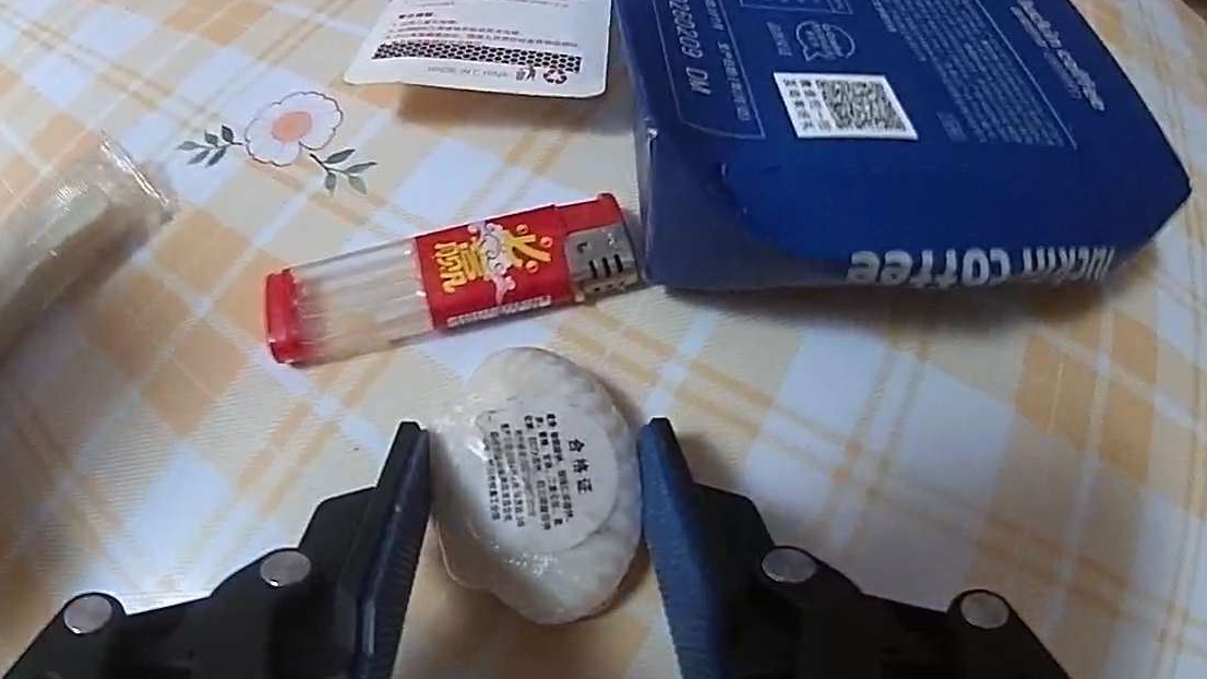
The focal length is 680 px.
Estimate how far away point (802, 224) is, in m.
0.114
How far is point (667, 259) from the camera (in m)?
0.136
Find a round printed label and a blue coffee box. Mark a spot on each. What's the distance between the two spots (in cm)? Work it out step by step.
Round printed label: at (540, 507), depth: about 11.0 cm
Blue coffee box: at (873, 92), depth: about 12.7 cm
Gap in the image plane: about 10.6 cm
Depth gap = 12.7 - 11.0 = 1.7 cm
Total distance = sqrt(gap in the image plane^2 + depth gap^2) = sqrt(10.6^2 + 1.7^2) = 10.7 cm
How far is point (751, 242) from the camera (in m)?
0.118
